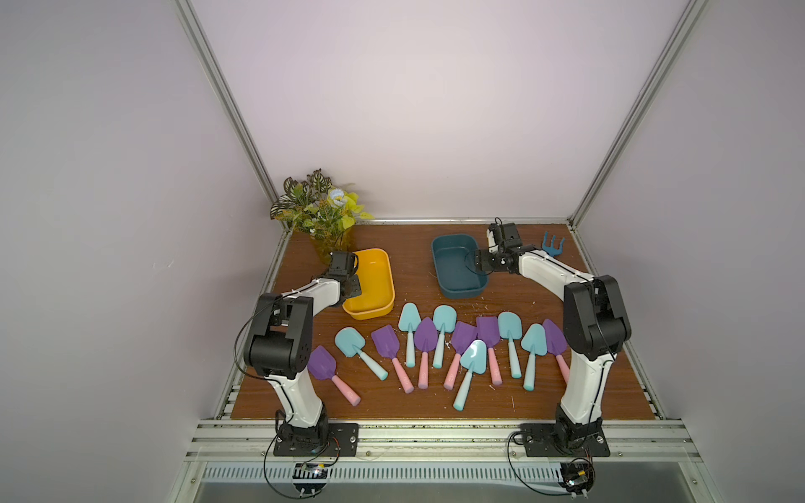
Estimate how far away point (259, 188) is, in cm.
109.8
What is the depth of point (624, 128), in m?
0.933
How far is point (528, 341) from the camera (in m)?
0.905
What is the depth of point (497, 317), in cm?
94.3
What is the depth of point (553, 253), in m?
1.119
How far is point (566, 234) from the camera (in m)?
1.192
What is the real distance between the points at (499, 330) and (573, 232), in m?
0.589
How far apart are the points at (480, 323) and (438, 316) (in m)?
0.130
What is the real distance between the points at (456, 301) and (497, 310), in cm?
13.2
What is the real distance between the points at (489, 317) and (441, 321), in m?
0.152
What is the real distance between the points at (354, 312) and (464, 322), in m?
0.336
